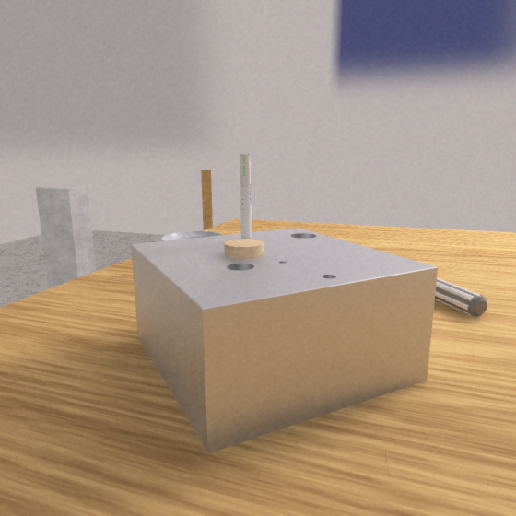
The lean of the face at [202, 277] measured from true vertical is 90 degrees.
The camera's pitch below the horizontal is 14 degrees.
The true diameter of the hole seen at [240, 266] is 0.017 m.
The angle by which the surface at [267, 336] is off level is 90 degrees.
